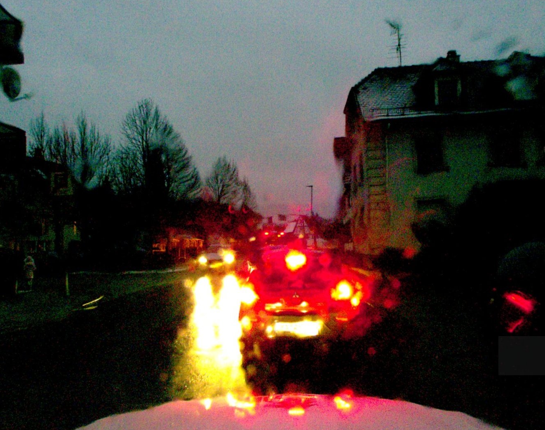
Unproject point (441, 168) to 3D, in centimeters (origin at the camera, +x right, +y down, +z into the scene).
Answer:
(714, -191, 1695)

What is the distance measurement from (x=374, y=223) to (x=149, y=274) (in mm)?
12271

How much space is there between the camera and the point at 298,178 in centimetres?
555

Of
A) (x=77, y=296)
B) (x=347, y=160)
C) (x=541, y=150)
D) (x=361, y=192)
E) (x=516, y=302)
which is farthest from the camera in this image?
(x=347, y=160)

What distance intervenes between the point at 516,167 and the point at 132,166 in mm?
21893

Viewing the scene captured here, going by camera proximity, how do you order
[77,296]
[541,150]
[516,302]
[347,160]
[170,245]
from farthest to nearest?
1. [170,245]
2. [347,160]
3. [541,150]
4. [77,296]
5. [516,302]

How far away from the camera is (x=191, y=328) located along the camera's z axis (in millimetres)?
7477

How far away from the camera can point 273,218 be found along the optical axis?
7136 centimetres

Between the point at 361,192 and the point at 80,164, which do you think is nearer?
the point at 80,164

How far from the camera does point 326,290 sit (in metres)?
5.30

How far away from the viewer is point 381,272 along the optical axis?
14.9 metres

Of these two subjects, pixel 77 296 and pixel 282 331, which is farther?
pixel 77 296

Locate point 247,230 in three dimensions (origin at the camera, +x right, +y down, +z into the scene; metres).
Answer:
(-4.52, 2.86, 73.11)

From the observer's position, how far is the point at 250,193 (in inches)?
2047

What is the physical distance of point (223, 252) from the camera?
2257cm

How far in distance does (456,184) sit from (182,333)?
45.9 feet

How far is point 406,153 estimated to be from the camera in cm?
1717

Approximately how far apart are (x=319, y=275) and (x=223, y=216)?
44075 millimetres

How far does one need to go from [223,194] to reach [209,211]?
1163 centimetres

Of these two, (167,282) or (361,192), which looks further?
(361,192)

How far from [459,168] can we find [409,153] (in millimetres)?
2168

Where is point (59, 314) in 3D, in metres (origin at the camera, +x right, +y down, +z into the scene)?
(-5.14, 2.39, 9.59)

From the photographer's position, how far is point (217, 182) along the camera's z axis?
1857 inches
